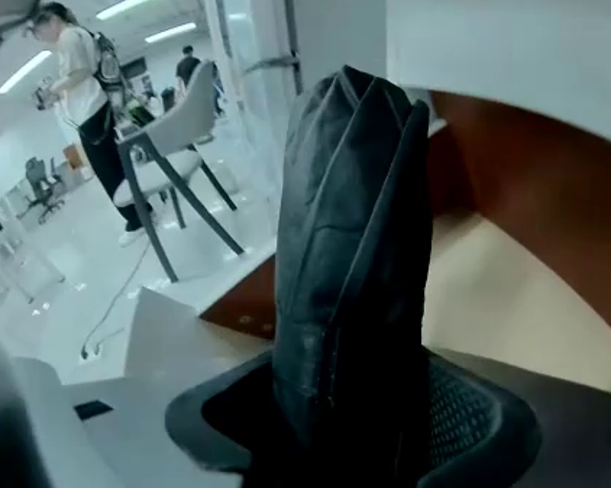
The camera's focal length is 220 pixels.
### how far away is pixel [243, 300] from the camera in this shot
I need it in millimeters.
201

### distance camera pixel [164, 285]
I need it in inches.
38

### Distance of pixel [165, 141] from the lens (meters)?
0.62

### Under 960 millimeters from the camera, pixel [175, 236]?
no

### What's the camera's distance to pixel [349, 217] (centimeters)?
6

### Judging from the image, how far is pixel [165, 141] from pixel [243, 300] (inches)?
27

